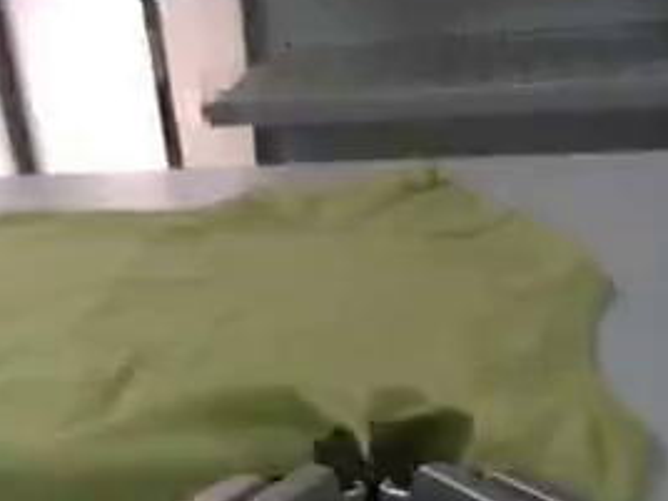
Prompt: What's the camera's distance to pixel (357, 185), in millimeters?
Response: about 607 millimetres

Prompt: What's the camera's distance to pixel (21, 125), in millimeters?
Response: about 2014 millimetres

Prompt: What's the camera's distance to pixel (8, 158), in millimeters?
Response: about 2054 millimetres

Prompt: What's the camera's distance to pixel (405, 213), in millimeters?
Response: about 557 millimetres

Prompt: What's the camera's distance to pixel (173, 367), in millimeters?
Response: about 388 millimetres

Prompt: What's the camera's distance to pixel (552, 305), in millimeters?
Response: about 405 millimetres

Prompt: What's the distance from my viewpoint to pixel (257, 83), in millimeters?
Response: about 1341 millimetres

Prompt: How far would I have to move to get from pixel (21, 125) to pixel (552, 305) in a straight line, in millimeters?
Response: about 1855 millimetres

